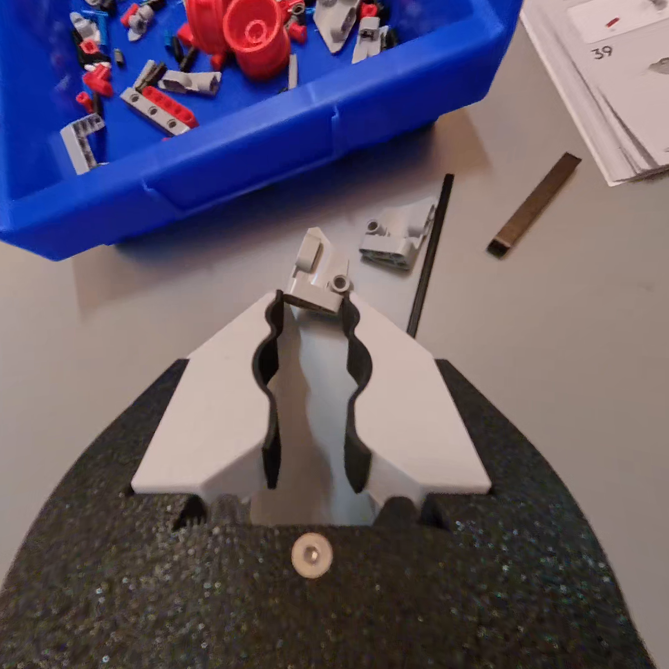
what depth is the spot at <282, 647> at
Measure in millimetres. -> 42 mm
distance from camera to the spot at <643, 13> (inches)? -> 6.5 in
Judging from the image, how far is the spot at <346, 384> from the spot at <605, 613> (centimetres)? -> 10.5 cm
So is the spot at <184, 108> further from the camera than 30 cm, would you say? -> no
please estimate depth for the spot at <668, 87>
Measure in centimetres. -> 15.7 cm
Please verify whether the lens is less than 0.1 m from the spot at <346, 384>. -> no
